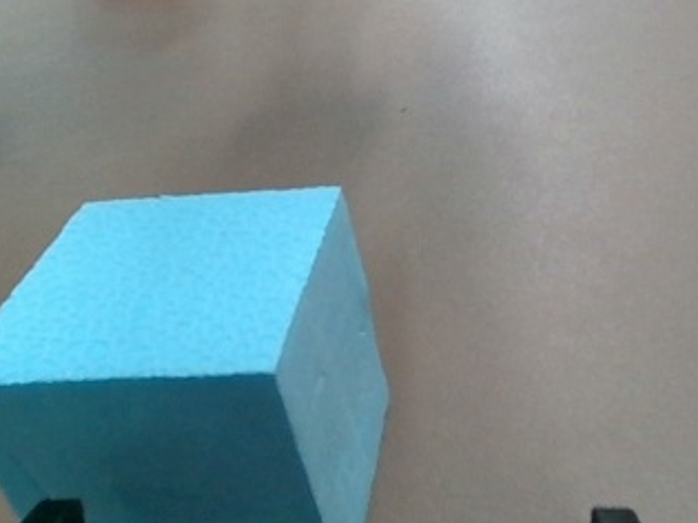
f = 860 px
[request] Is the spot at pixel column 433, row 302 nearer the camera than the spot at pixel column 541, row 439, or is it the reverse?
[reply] The spot at pixel column 541, row 439.
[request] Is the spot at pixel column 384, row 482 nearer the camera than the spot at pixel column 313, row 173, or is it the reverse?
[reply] The spot at pixel column 384, row 482.
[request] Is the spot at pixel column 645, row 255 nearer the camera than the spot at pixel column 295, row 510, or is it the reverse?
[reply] The spot at pixel column 295, row 510.
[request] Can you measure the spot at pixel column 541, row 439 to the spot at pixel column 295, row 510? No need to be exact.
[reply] 7 cm.
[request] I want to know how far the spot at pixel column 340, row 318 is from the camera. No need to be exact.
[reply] 17 cm.
